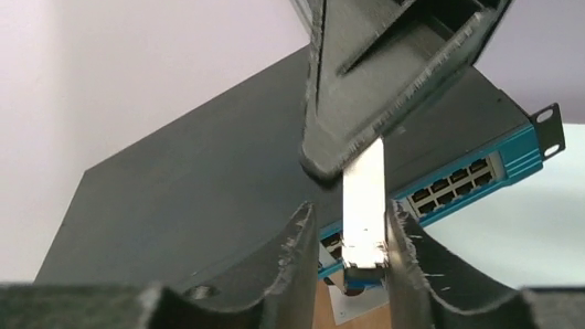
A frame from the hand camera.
Suppose the blue port strip doesn't move. Would the plug have to travel farther from the camera or closer to the camera to reach it?
farther
For horizontal alignment with the stationary gripper, must the blue port strip be moved to the left?
yes
in the frame, does the blue port strip sit left or right of the plug?
right
